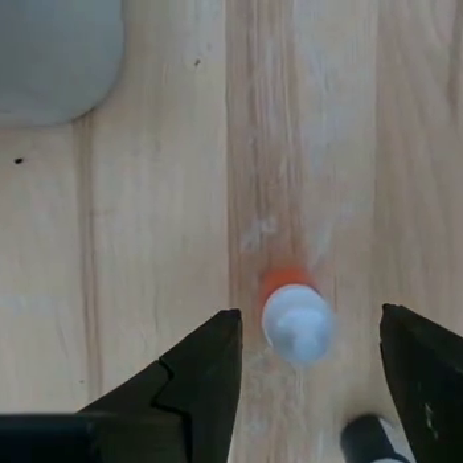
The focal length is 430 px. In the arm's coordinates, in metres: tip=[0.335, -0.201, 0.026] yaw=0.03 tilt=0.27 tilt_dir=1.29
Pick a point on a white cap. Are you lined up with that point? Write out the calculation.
White cap: pixel (298, 324)
Spot straight below the gripper: (307, 317)
Gap right in the image ≈ -0.004 m
Gap up in the image ≈ 0.000 m
Image right, in the arm's axes = (cos(yaw), sin(yaw)) = (cos(0.03), sin(0.03)) = (1.000, 0.030)
Image up, in the arm's axes = (-sin(yaw), cos(yaw)) = (-0.030, 1.000)
Move = gap right × image right + gap up × image up = -0.004 × (1.000, 0.030) + 0.000 × (-0.030, 1.000) = (-0.004, 0.000) m
Goal = tip + move = (0.335, -0.201) + (-0.004, 0.000) = (0.331, -0.201) m
Length of the move = √((-0.004)² + 0.000²) = 0.004 m
Lined up (within 0.02 m)? 0.004 < 0.02, so yes
